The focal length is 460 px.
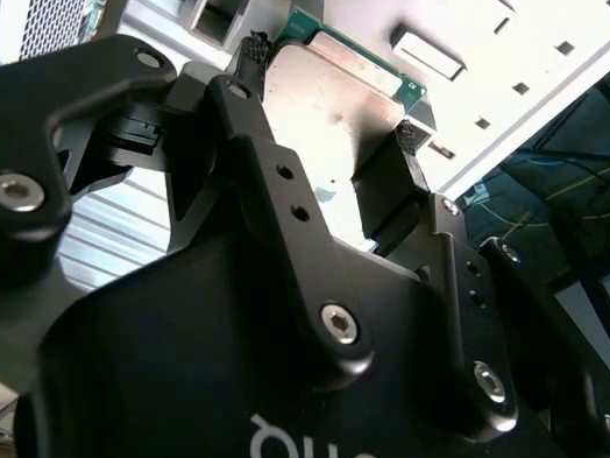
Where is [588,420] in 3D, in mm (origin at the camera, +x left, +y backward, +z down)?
(-56, -94, 38)

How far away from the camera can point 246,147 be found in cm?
9.2

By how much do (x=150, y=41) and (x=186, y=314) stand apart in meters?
0.327

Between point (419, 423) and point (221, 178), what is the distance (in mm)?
60

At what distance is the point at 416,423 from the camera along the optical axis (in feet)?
0.248

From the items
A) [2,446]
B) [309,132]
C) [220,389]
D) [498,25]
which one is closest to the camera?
[220,389]

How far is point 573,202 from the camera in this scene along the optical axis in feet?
4.779

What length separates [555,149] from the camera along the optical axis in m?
1.322

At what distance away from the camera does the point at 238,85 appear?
0.116 m

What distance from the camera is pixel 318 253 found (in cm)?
8.0

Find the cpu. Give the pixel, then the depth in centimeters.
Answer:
(323, 108), 14.6 centimeters

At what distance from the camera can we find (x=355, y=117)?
0.149m

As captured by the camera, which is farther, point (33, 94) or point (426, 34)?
point (426, 34)

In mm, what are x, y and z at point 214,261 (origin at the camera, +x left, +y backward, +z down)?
(15, -78, 5)

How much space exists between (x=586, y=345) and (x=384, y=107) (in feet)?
0.284

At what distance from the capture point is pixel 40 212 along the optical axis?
62 millimetres

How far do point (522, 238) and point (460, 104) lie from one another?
1359 millimetres

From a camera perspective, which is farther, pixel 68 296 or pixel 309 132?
pixel 309 132
